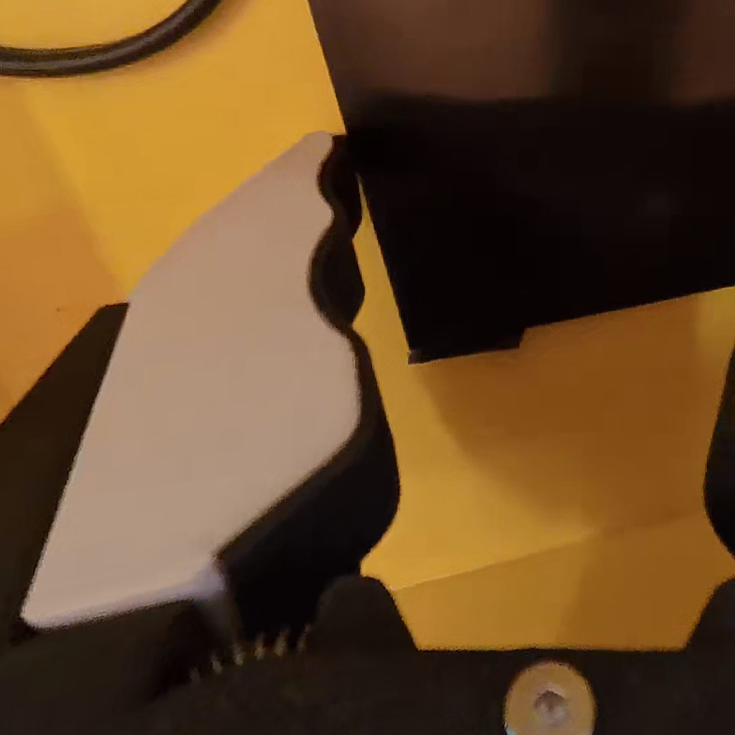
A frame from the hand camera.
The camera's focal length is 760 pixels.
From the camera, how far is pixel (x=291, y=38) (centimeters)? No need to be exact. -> Somewhere near 14cm.
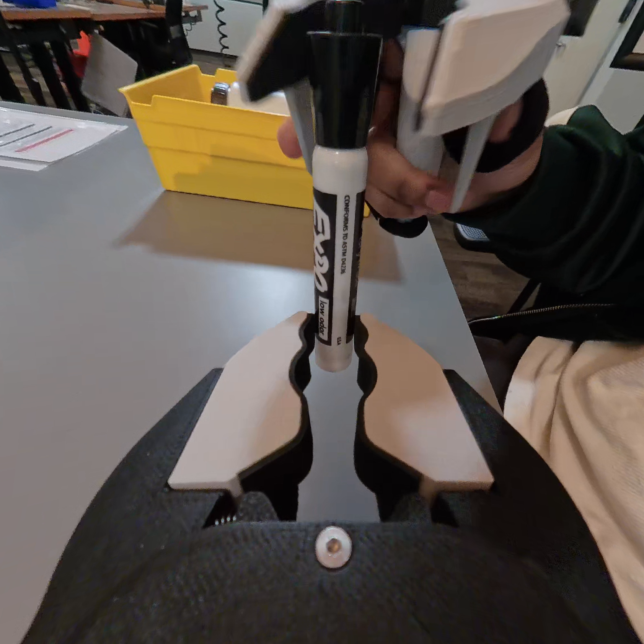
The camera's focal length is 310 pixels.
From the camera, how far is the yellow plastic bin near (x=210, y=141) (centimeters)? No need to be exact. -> Somewhere near 36cm.
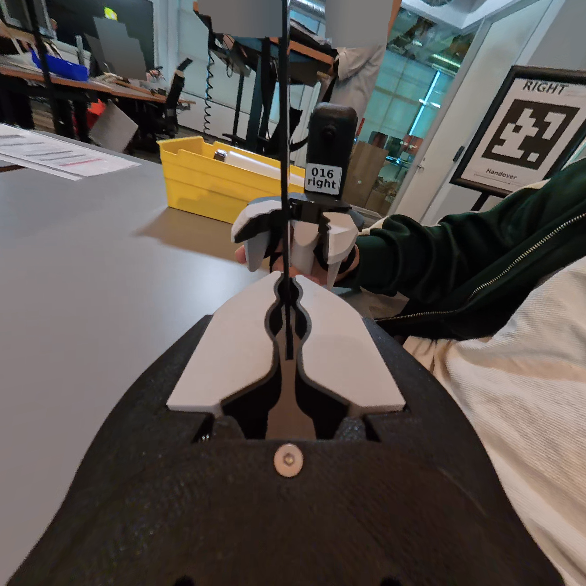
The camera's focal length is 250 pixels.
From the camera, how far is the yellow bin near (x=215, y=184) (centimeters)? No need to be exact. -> Somewhere near 42cm.
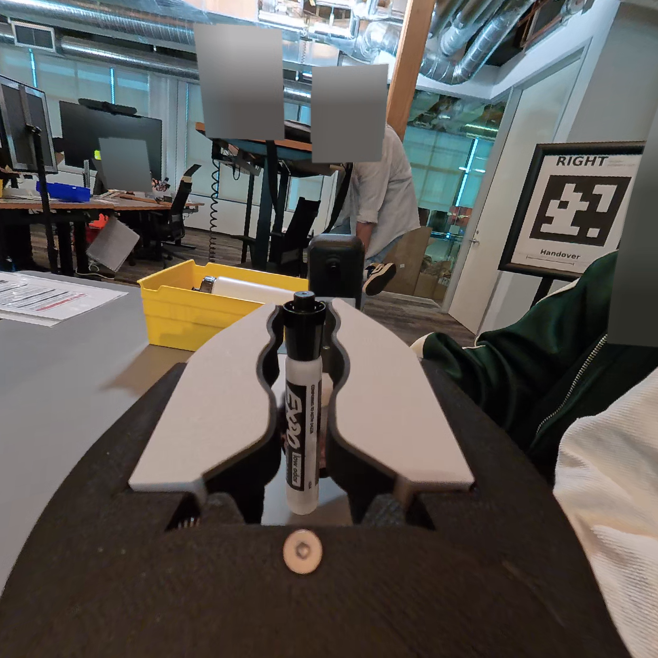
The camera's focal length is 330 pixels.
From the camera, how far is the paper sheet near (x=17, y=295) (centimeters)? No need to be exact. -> Somewhere near 57cm.
